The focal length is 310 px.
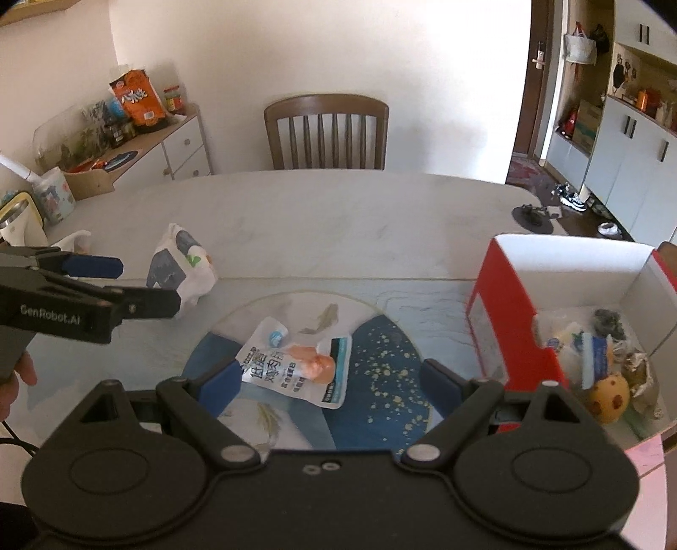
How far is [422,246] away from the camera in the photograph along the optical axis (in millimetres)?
413

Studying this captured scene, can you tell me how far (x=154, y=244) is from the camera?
1.475 feet

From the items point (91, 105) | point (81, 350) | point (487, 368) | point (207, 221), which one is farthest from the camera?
point (91, 105)

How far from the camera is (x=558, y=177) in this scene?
213.7 centimetres

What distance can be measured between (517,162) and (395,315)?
111.71 inches

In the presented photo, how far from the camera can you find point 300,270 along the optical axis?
389 mm

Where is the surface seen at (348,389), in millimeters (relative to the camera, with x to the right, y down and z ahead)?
(15, 91, 279)

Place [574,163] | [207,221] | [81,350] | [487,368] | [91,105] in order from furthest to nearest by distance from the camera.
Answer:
[574,163], [91,105], [207,221], [81,350], [487,368]

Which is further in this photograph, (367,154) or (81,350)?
(367,154)

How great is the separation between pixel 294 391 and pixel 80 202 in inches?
31.14

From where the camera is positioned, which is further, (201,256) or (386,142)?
(386,142)

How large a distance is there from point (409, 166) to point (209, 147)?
83.6 cm

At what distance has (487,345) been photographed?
27.1cm

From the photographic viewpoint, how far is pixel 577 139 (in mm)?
1755

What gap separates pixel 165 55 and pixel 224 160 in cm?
54.6

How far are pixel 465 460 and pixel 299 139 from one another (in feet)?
4.03

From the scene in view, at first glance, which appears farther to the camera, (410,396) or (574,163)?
(574,163)

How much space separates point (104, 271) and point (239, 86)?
106.8 centimetres

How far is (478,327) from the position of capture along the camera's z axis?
0.957 feet

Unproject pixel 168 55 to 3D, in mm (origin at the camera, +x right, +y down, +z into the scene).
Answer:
(-625, -898, 836)

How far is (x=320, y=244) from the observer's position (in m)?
0.42

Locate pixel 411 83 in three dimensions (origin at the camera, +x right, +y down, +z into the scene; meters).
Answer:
(0.290, -0.747, 0.940)

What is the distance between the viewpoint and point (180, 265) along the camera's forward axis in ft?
1.06
